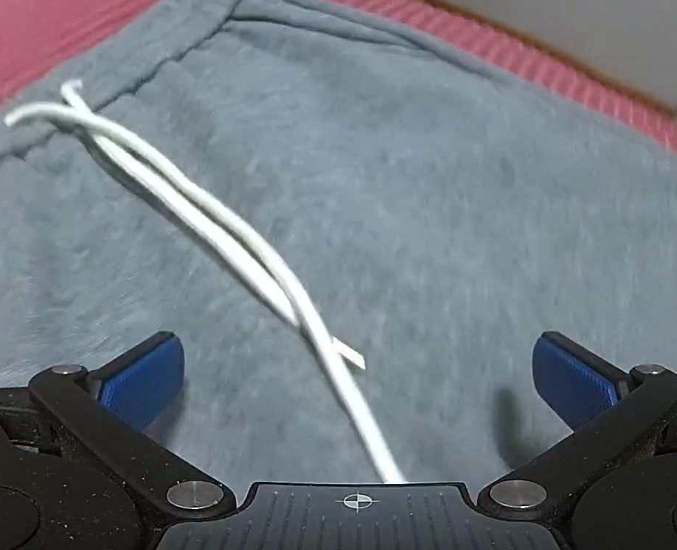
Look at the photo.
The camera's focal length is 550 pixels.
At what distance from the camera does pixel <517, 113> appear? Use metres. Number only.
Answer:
0.286
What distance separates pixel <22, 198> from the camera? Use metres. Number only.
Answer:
0.182
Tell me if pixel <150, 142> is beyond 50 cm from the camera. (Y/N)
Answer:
N.
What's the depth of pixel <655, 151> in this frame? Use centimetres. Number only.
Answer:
29.2
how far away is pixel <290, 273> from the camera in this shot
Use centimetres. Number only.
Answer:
16.4
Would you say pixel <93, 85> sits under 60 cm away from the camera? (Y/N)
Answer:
Y.
